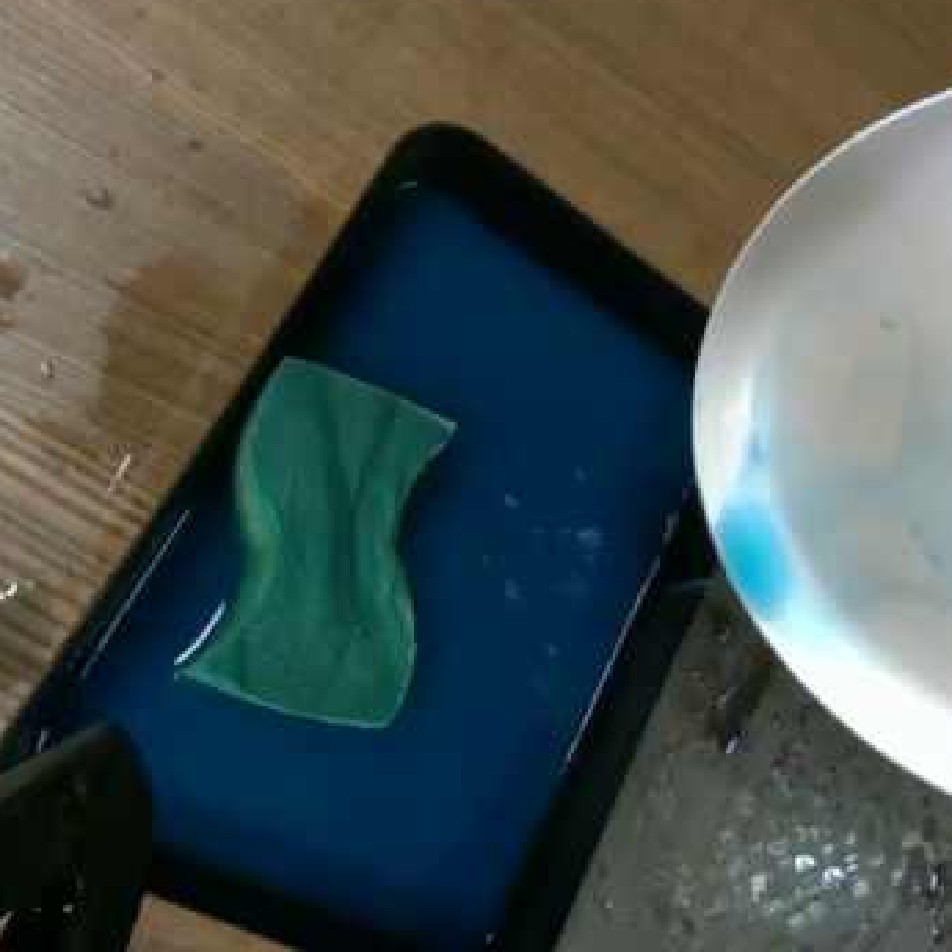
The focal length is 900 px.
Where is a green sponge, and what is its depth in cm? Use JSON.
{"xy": [318, 544], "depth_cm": 29.9}
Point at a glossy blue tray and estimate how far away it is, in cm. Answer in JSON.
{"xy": [511, 346], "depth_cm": 36.8}
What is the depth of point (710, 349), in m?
0.233
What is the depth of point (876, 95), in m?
0.487
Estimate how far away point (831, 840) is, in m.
0.406
